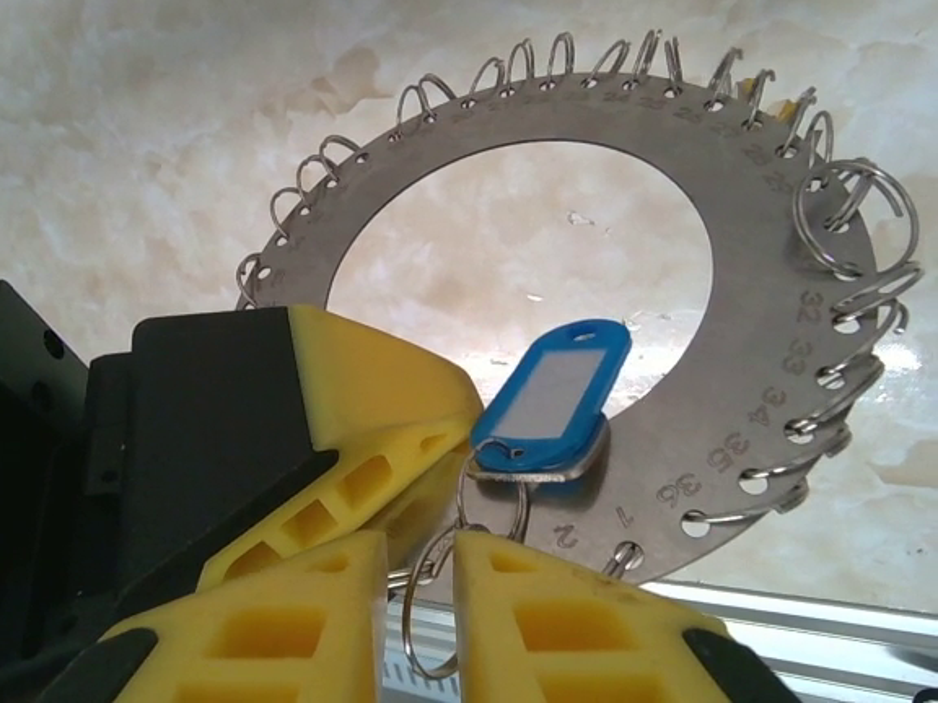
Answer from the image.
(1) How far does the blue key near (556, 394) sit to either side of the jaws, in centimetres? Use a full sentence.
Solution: The sideways correction needed to align the end effector with the blue key near (556, 394) is 2.5 cm right.
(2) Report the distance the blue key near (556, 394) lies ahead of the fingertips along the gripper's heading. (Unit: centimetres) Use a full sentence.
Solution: In the pointing direction, the distance still to close between the jaws and the blue key near (556, 394) is 3.0 cm.
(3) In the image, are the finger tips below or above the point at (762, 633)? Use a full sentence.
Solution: In the image, the finger tips are above the point at (762, 633).
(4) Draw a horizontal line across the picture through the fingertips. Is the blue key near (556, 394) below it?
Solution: No.
